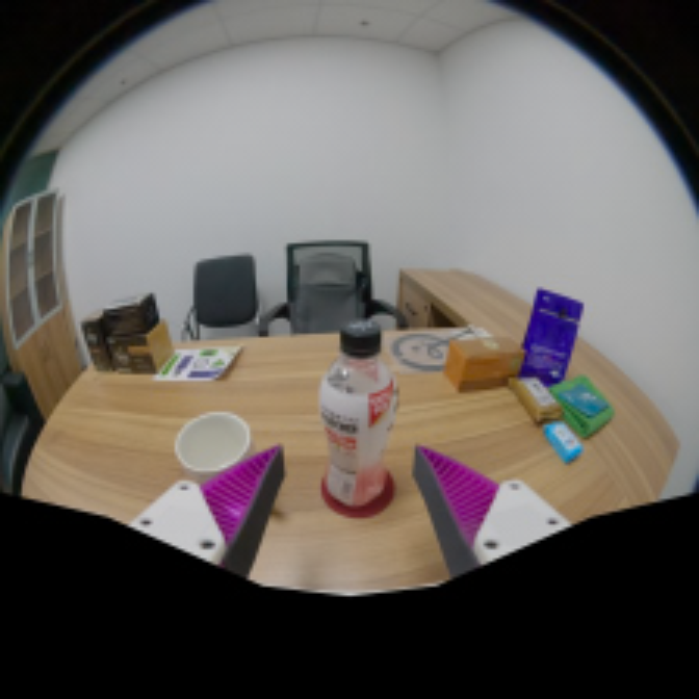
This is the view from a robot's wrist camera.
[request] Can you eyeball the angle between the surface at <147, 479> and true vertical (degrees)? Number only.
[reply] 90
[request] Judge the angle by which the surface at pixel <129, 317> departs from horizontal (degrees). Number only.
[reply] 88
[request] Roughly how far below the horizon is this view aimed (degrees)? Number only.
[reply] 28
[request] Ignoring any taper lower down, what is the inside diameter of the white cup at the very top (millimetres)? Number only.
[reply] 82
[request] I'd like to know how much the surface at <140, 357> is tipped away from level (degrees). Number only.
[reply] 89
